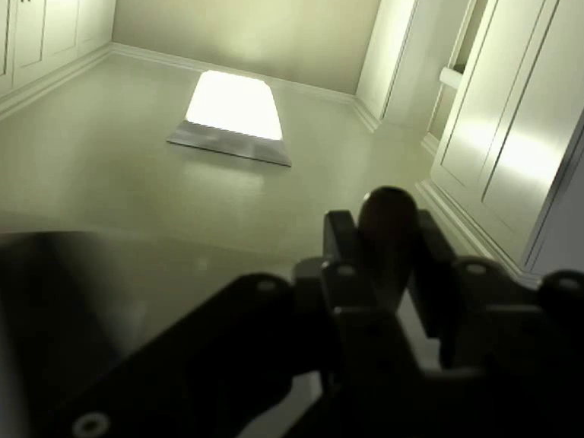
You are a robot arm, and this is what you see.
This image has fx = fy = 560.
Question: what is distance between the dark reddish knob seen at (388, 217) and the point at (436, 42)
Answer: 12 feet

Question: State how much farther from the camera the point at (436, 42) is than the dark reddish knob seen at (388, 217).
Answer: 11 feet

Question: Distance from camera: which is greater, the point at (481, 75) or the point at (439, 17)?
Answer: the point at (439, 17)

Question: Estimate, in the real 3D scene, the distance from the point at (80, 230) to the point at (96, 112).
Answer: 4 feet

